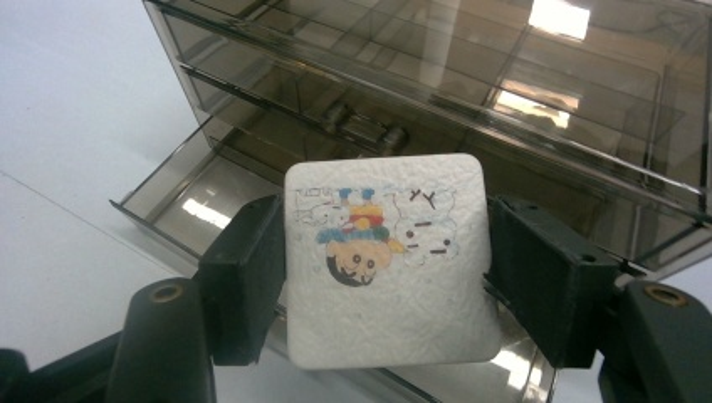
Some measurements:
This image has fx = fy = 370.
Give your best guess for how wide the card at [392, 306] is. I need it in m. The card at [392, 306]: about 0.048 meters.
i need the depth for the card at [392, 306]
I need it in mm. It's 83 millimeters away.
